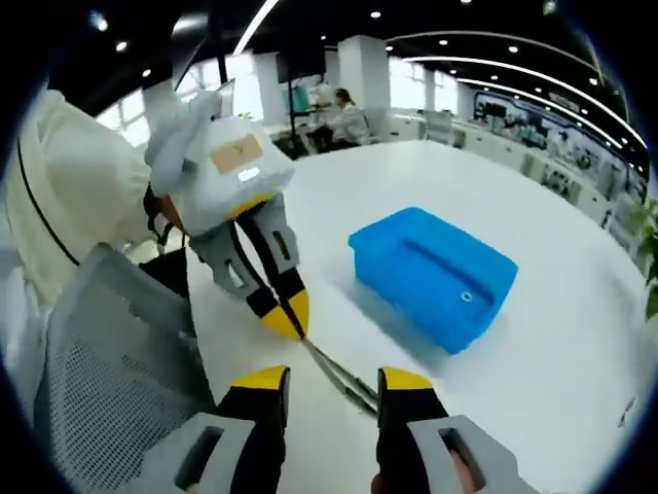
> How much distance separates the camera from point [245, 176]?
Maybe 9.6 cm.
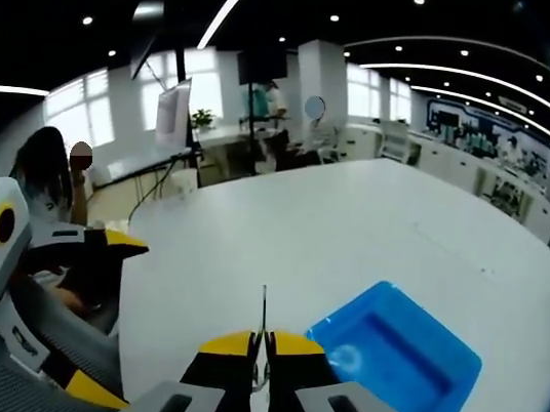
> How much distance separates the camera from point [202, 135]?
Maybe 222.1 cm.
